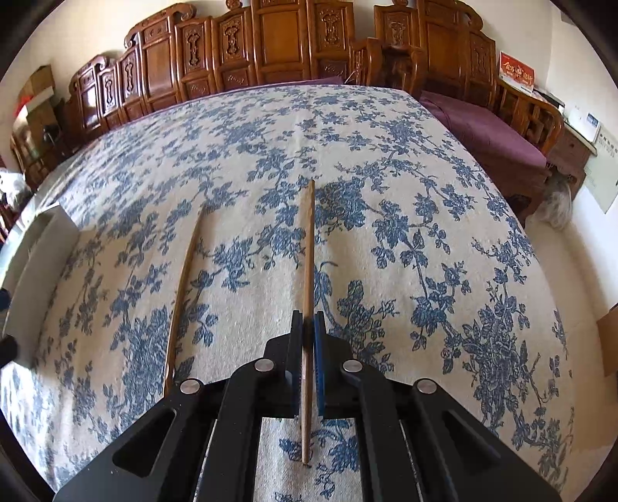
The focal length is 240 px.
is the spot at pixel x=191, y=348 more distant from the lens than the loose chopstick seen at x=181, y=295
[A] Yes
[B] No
B
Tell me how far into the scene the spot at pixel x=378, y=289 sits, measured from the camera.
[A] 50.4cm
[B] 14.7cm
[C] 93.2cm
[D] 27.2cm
B
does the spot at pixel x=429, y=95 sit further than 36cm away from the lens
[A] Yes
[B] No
A
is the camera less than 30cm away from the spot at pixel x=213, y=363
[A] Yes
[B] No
A
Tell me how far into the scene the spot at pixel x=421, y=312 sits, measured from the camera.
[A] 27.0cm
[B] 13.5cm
B
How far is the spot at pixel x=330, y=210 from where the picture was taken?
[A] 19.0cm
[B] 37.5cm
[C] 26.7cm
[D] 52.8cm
A
